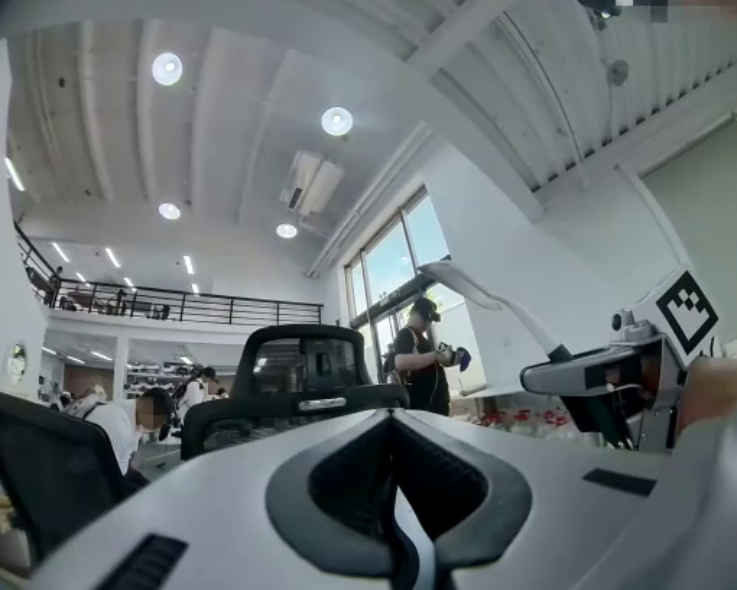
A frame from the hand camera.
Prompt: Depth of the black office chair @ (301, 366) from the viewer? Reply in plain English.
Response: The camera is separated from the black office chair @ (301, 366) by 0.41 metres.

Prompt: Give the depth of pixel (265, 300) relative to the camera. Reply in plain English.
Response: The depth of pixel (265, 300) is 5.40 metres.

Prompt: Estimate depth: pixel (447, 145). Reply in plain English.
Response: The image puts pixel (447, 145) at a depth of 3.13 metres.

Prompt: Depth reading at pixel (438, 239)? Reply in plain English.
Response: The depth of pixel (438, 239) is 3.55 metres.

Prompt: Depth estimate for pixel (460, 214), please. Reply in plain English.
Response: The estimated depth of pixel (460, 214) from the camera is 2.86 metres.

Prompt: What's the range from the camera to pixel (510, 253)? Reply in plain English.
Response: The distance between the lens and pixel (510, 253) is 2.21 metres.

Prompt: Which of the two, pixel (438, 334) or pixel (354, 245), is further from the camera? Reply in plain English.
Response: Of pixel (438, 334) and pixel (354, 245), the more distant from the viewpoint is pixel (354, 245).

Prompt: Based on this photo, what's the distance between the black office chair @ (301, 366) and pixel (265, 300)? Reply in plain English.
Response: A string stretched from the black office chair @ (301, 366) to pixel (265, 300) would measure 5.59 metres.

